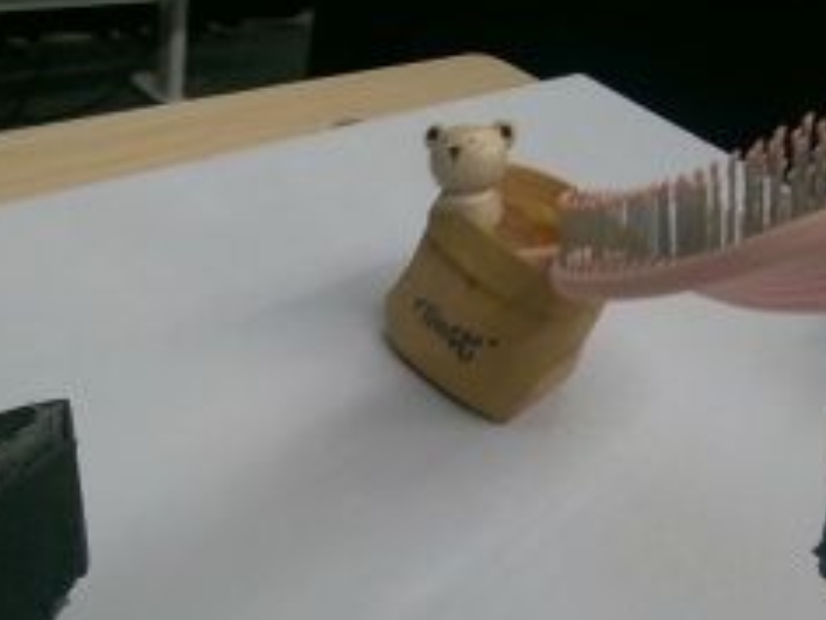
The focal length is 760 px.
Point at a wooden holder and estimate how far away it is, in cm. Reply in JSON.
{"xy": [484, 331], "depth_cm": 28.6}
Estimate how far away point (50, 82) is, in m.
1.86
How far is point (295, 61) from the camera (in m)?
2.27
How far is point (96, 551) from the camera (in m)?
0.23
